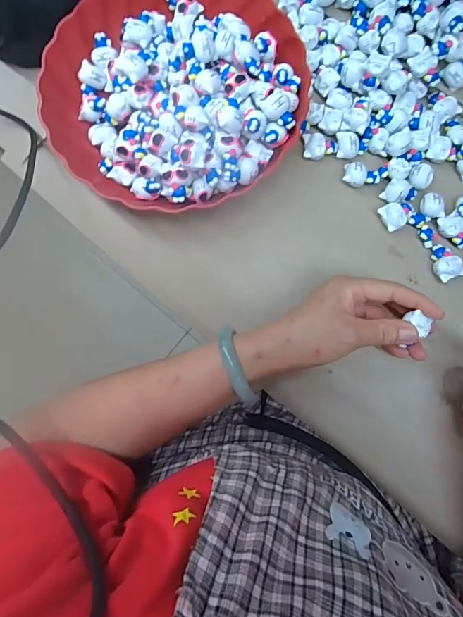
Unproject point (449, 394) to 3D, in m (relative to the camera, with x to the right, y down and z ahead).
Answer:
(0.201, 0.076, 0.365)

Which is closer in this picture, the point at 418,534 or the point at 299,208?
the point at 299,208

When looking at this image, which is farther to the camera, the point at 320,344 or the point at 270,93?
the point at 270,93

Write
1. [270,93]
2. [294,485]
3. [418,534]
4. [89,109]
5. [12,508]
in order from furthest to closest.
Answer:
[418,534], [89,109], [270,93], [294,485], [12,508]

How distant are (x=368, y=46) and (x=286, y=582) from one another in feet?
1.421

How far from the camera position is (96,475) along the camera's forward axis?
291 millimetres

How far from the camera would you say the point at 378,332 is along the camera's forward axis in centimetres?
31.1

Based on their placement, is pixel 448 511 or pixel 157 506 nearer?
pixel 157 506

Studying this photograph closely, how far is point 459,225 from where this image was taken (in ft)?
1.145

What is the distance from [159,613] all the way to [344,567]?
114 mm

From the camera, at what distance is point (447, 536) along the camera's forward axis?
37.1cm

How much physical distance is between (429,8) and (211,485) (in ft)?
1.475

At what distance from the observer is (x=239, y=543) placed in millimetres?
253

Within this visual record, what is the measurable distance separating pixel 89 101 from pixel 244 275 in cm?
22.4

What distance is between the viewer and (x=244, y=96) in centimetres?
34.5

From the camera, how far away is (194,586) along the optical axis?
0.729 ft

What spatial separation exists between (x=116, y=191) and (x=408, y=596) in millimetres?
380

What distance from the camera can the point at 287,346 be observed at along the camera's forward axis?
0.310 metres

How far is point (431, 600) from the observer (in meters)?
0.284

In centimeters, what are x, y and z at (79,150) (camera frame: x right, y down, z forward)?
(-14.1, -15.2, 37.8)

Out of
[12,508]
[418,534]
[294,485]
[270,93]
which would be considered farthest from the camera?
[418,534]

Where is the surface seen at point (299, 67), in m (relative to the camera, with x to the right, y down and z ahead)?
(0.064, -0.229, 0.347)

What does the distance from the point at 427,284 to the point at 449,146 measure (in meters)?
0.138
